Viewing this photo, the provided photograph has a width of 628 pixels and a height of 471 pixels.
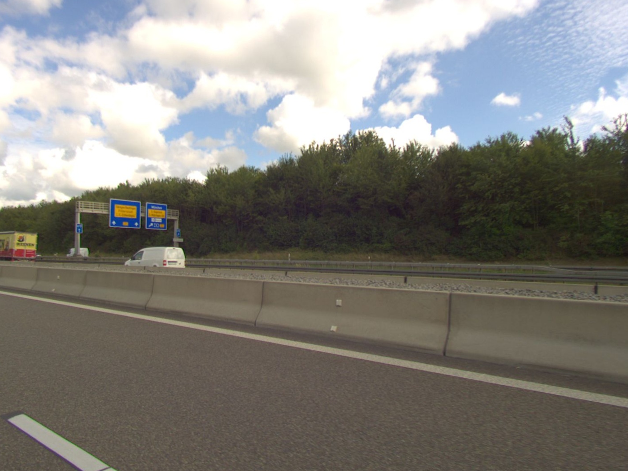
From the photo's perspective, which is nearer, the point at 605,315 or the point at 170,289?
the point at 605,315

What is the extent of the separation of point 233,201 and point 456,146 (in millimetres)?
32938

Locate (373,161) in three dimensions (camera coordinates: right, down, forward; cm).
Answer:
(756, -928, 5865)

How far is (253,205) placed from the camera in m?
73.8

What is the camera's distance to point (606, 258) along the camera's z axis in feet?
135

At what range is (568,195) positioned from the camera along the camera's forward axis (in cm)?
4190

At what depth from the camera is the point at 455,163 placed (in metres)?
51.5

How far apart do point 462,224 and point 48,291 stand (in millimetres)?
41014

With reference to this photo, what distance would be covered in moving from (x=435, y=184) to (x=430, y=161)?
11.5 feet

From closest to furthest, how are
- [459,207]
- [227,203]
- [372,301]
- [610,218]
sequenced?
[372,301] < [610,218] < [459,207] < [227,203]

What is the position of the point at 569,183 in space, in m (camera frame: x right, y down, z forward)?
(23.07, -4.55, 42.94)

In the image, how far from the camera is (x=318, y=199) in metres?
66.0

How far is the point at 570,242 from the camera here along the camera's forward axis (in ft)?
143

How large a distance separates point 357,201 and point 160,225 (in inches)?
1303

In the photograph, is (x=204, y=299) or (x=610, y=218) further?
(x=610, y=218)

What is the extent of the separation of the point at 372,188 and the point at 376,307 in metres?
48.7

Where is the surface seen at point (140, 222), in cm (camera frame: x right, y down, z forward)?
(-2671, -195, 6610)

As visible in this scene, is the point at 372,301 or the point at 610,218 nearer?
the point at 372,301

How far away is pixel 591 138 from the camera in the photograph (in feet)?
145

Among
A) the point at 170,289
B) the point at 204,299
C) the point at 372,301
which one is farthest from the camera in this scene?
the point at 170,289

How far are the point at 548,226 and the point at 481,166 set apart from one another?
28.6ft

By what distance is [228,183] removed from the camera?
71.5 meters

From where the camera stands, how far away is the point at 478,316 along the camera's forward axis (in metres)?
6.05
